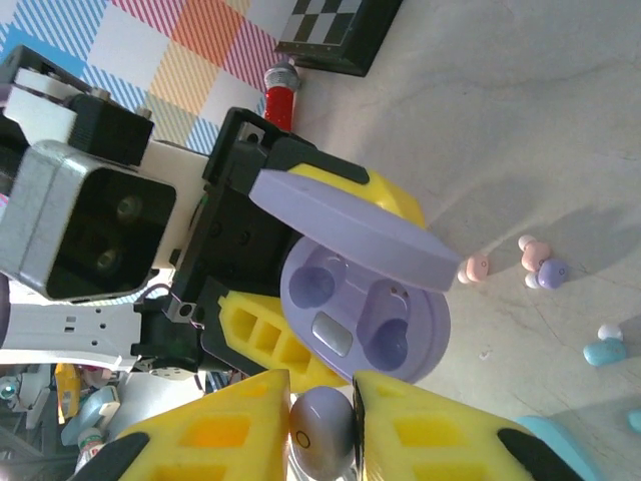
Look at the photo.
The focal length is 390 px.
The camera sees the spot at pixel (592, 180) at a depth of 27.4 cm.
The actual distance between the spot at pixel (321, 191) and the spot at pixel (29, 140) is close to 9.6 cm.
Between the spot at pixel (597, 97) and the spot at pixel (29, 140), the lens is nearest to the spot at pixel (29, 140).
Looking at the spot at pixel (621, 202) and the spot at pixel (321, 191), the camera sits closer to the spot at pixel (321, 191).
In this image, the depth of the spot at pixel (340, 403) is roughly 8.7 cm.
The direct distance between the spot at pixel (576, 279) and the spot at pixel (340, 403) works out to 24.9 cm.
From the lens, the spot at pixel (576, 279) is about 26.6 cm away.
